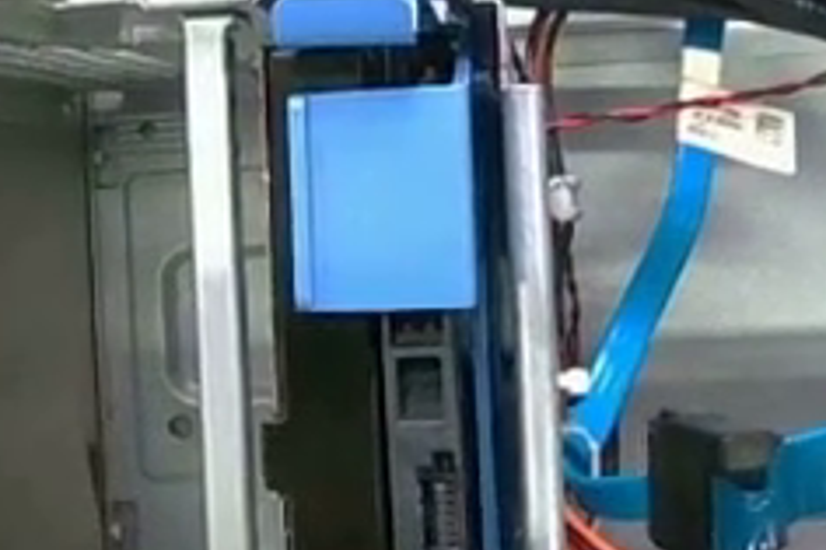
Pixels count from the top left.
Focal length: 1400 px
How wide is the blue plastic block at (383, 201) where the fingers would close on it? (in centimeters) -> Approximately 2 centimetres.
